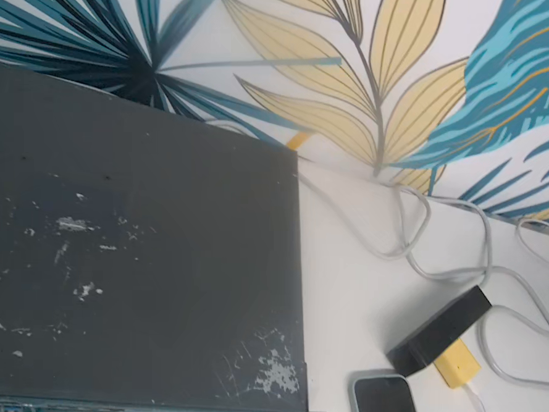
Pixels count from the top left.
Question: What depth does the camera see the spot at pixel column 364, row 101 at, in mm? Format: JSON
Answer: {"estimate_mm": 550}

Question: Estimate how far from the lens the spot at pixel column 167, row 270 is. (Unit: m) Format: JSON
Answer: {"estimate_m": 0.370}

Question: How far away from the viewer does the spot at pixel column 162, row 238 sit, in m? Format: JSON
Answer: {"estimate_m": 0.384}

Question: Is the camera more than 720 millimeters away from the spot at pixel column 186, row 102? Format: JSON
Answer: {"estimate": false}

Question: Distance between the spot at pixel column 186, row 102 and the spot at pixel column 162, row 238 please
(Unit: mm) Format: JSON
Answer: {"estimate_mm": 214}

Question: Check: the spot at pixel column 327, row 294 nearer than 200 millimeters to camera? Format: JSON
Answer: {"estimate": false}

